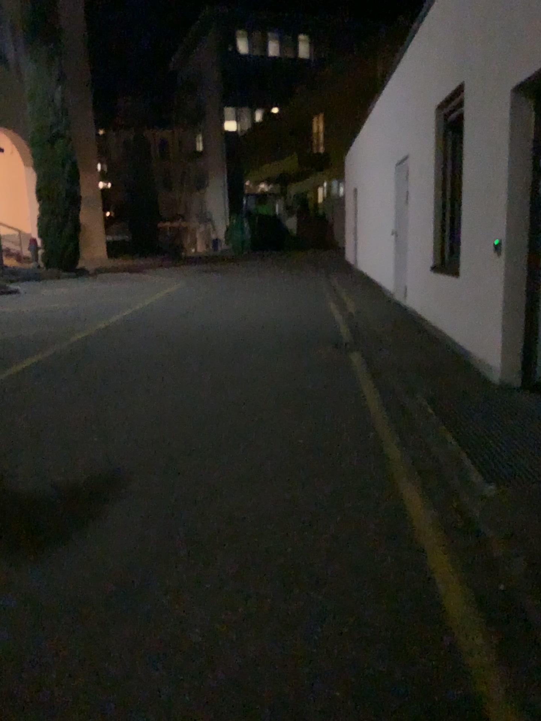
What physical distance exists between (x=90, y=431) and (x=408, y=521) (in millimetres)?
2220

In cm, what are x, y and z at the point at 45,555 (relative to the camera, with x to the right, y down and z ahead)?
(-95, 85, 249)

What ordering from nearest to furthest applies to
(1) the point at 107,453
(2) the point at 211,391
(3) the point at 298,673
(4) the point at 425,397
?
(3) the point at 298,673
(1) the point at 107,453
(4) the point at 425,397
(2) the point at 211,391

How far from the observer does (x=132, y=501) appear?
2.96m

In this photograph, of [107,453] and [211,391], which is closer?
[107,453]

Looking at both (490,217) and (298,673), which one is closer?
(298,673)

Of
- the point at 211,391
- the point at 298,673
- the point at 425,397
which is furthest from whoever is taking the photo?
the point at 211,391

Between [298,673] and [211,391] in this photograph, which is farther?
[211,391]

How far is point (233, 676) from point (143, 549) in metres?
0.85

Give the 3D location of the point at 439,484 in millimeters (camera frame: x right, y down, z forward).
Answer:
(899, 696, 3119)

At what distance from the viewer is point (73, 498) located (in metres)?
2.99

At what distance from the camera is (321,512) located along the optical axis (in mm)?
2842

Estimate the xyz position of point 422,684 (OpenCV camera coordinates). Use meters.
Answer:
(0.46, 1.01, 1.79)

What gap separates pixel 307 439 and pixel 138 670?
205 centimetres

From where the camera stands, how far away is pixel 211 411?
428 cm

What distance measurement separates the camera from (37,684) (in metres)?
1.78

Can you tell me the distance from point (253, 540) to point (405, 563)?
2.14 ft

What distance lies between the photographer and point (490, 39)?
4355 millimetres

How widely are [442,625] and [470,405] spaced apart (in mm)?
2314

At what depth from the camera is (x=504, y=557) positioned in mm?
2391

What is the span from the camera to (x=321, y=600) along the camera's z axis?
2.19 m

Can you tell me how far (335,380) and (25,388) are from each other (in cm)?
254

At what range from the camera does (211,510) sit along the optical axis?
2.87m
